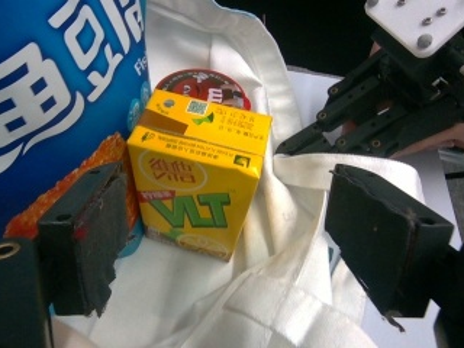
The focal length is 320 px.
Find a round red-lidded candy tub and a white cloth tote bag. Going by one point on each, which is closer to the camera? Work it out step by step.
Round red-lidded candy tub: pixel (203, 80), depth ≈ 22.2 cm
White cloth tote bag: pixel (268, 289), depth ≈ 14.7 cm
Depths: 14.7 < 22.2
Closer to the camera: white cloth tote bag
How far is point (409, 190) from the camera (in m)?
0.188
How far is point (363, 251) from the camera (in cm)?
8.4
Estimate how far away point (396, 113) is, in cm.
21.2
